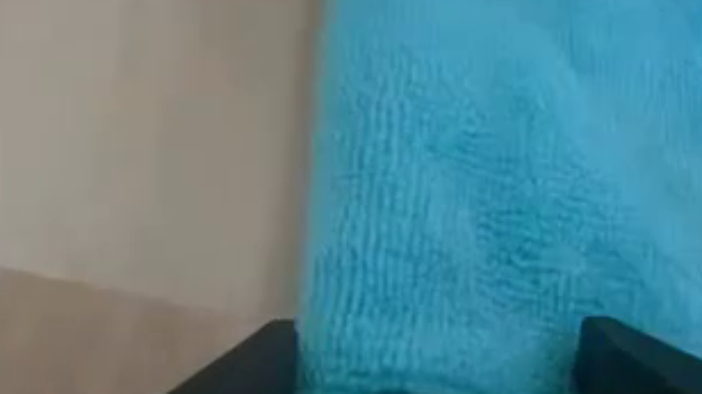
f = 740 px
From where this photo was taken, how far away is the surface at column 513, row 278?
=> The surface at column 513, row 278 lies at roughly 11.4 cm from the camera.
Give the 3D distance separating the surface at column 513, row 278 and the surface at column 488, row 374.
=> Between the surface at column 513, row 278 and the surface at column 488, row 374, the distance is 1.7 cm.
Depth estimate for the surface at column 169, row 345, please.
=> The range from the camera to the surface at column 169, row 345 is 11.0 cm.
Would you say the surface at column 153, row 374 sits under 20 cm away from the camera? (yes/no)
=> yes
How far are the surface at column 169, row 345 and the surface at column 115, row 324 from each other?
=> The segment joining the surface at column 169, row 345 and the surface at column 115, row 324 has a length of 0.9 cm.
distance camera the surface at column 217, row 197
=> Seen from the camera, the surface at column 217, row 197 lies at a depth of 12.3 cm.
